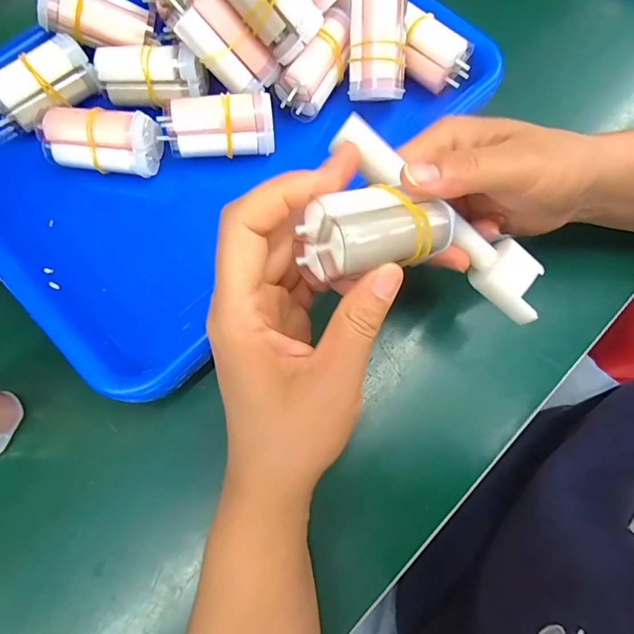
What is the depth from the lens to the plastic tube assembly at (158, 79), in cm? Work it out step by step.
Edge pixels: (98, 78), (208, 73)
True size across the line of sight ≈ 7.2 cm
Apparent size = √((208 - 98)² + (78 - 73)²) = 110 px
Focal length ≈ 430 px
Distance = focal length × true size / apparent size = 430 × 7.2 / 110 = 28.1 cm
